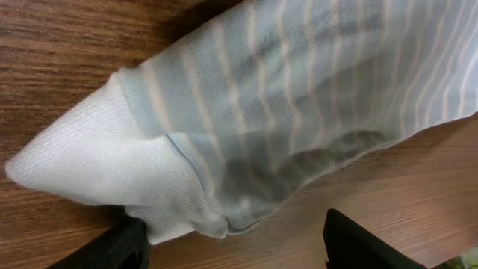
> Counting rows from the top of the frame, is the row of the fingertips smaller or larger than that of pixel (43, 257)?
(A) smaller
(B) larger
(A) smaller
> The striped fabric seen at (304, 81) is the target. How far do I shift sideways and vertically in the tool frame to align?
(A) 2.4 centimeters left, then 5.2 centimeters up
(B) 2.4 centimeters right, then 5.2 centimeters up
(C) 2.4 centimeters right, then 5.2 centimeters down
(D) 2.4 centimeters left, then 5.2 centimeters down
(B) 2.4 centimeters right, then 5.2 centimeters up
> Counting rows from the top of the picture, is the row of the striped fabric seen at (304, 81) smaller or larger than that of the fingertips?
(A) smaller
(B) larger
(A) smaller
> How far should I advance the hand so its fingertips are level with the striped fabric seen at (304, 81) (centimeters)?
1.4 centimeters
